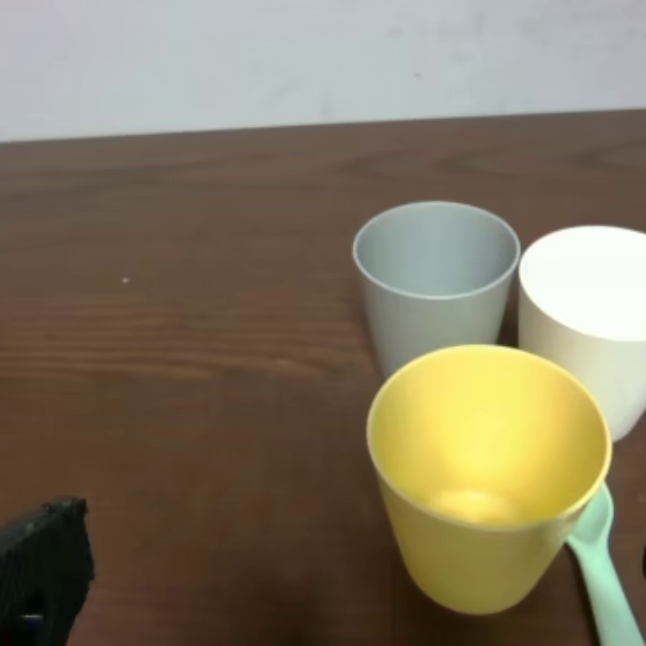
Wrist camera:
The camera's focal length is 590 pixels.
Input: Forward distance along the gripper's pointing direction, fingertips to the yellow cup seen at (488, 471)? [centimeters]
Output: Close to 12.6 centimeters.
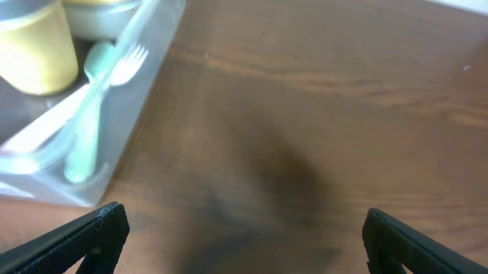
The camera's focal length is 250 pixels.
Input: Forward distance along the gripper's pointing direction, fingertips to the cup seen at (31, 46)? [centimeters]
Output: Close to 13.1 centimeters.
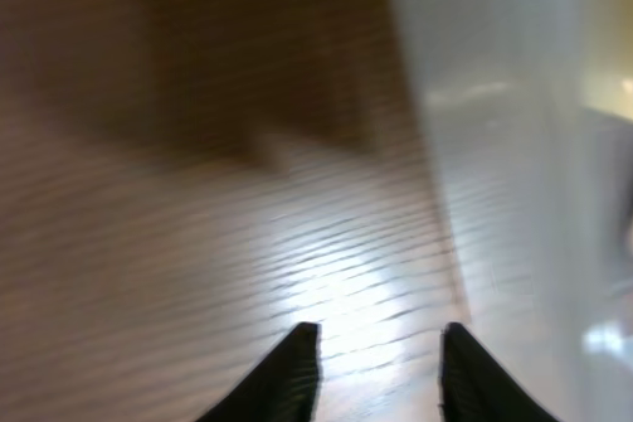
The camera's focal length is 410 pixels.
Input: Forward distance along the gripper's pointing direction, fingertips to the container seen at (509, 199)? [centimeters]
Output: Close to 7.2 centimeters.
